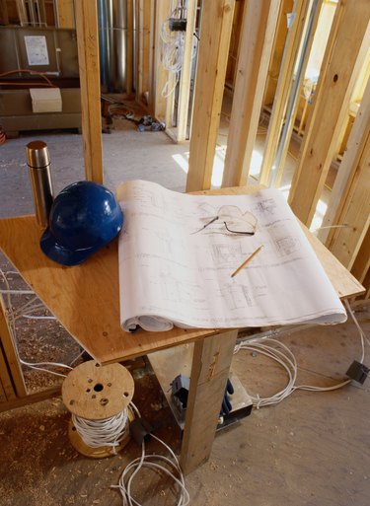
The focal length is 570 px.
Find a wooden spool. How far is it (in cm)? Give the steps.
Location: (97, 399)
Opposite edges: (89, 456), (101, 365)
Size in pixels = sqrt((101 - 89)^2 + (456 - 365)^2) = 92 px
Physical size ≈ 35.8 cm
Depth = focal length * physical size / size in pixels = 570 * 35.8 / 92 = 221.8 cm
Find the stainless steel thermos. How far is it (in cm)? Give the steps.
Location: (40, 180)
Opposite edges: (37, 141), (44, 227)
Size in pixels = sqrt((44 - 37)^2 + (227 - 141)^2) = 86 px
Physical size ≈ 26.3 cm
Depth = focal length * physical size / size in pixels = 570 * 26.3 / 86 = 174.3 cm
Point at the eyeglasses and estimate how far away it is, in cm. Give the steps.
Location: (233, 221)
Opposite edges: (206, 218), (256, 223)
Size in pixels = sqrt((256 - 206)^2 + (223 - 218)^2) = 50 px
Physical size ≈ 16.3 cm
Depth = focal length * physical size / size in pixels = 570 * 16.3 / 50 = 185.8 cm
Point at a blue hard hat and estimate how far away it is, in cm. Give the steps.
Location: (81, 223)
Opposite edges: (51, 258), (108, 189)
Size in pixels = sqrt((108 - 51)^2 + (258 - 189)^2) = 89 px
Physical size ≈ 25.8 cm
Depth = focal length * physical size / size in pixels = 570 * 25.8 / 89 = 165.2 cm
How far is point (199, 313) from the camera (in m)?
1.584
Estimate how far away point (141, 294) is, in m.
1.548
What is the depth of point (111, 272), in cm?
168.8
